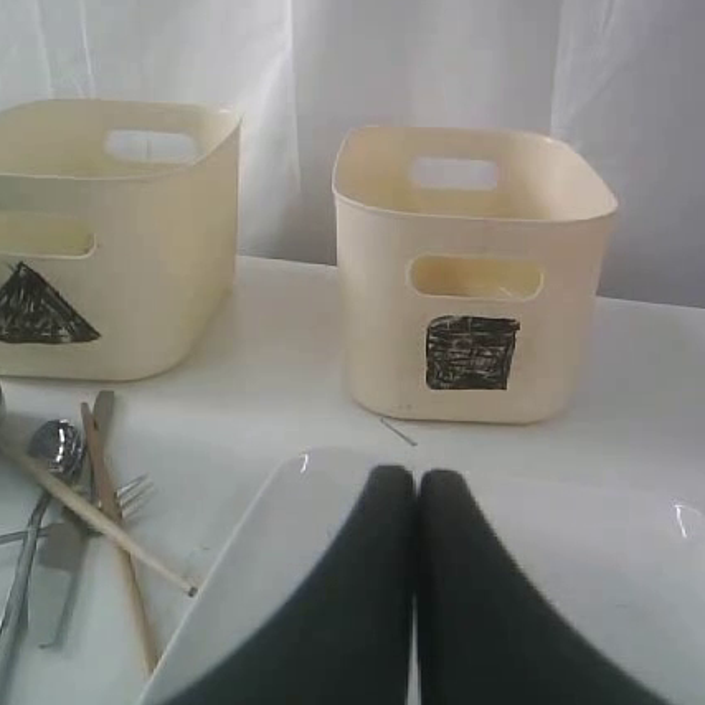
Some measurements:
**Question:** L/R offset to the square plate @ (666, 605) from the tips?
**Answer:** Right by 12.4 cm.

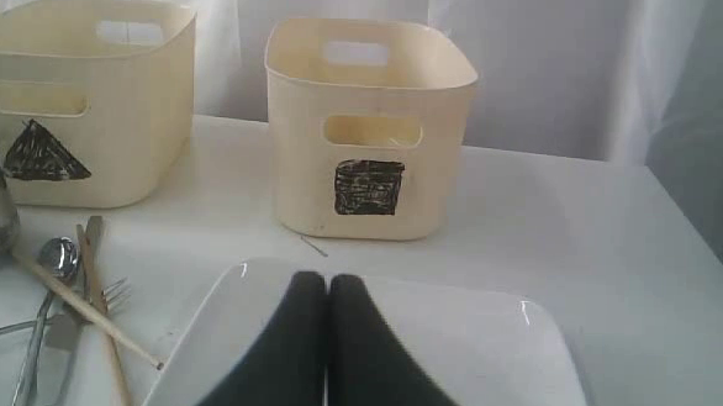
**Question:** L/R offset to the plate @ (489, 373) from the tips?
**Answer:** Right by 10.9 cm.

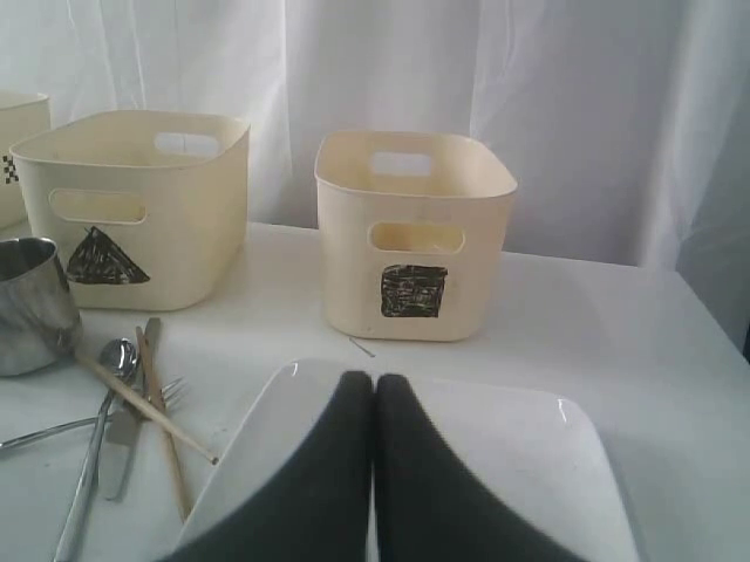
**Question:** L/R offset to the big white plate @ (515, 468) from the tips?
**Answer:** Right by 10.0 cm.

